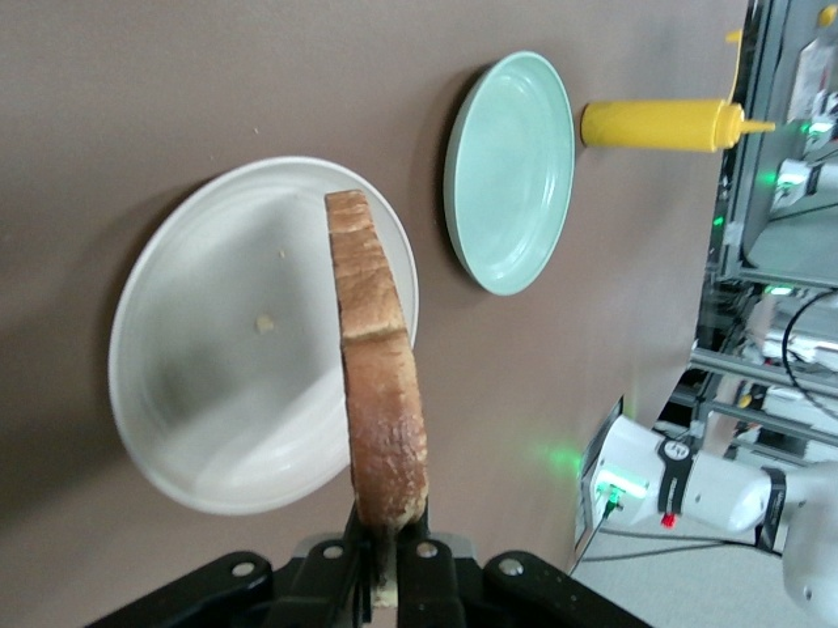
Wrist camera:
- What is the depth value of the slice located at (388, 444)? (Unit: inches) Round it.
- ~5 in
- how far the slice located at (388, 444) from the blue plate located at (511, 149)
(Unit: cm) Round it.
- ~40 cm
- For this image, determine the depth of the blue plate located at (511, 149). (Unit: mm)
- ~456 mm
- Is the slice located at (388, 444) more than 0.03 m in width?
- no
